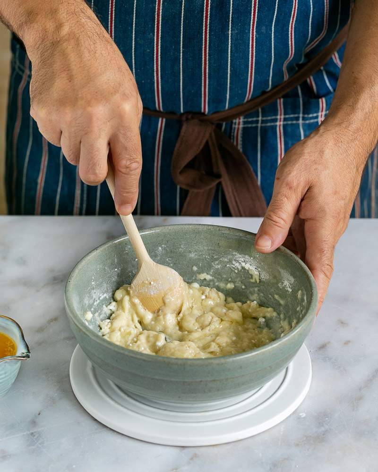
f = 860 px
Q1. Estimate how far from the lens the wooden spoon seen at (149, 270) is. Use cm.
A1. about 81.9 centimetres

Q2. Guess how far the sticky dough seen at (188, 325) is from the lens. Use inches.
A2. about 31.9 inches

